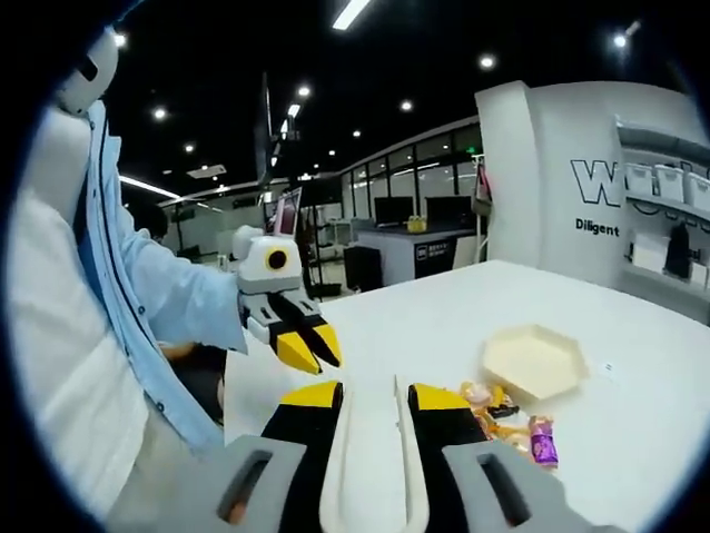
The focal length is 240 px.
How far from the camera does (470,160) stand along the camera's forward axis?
309.2 centimetres

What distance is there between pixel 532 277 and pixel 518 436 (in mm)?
776

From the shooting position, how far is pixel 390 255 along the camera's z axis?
2.584 m

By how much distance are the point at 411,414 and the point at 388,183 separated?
531.7cm

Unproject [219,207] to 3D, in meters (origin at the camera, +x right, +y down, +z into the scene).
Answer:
(-3.135, -1.389, 4.682)

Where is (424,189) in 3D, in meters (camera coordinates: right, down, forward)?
(1.290, -1.459, 4.130)

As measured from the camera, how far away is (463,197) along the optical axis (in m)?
2.990

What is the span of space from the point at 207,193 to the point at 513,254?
19.442 ft

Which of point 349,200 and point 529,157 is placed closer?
point 529,157

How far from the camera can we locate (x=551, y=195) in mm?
1755

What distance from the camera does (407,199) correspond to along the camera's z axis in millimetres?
3009

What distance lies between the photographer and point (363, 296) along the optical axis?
74.1cm

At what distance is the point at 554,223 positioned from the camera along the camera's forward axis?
5.876 ft

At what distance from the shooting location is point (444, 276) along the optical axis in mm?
862

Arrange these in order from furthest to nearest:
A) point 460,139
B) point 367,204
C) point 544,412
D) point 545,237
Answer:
point 367,204
point 460,139
point 545,237
point 544,412

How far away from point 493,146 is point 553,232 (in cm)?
116.3

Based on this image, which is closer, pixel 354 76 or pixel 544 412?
pixel 544 412

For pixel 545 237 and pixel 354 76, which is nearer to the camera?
pixel 545 237

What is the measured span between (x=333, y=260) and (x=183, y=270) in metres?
4.335

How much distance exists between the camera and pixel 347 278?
9.884 feet

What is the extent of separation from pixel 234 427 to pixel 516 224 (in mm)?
2696

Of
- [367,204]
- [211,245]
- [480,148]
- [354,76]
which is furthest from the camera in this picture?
[367,204]

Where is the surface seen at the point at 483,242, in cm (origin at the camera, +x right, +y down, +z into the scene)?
(148.8, -30.1, 244.0)
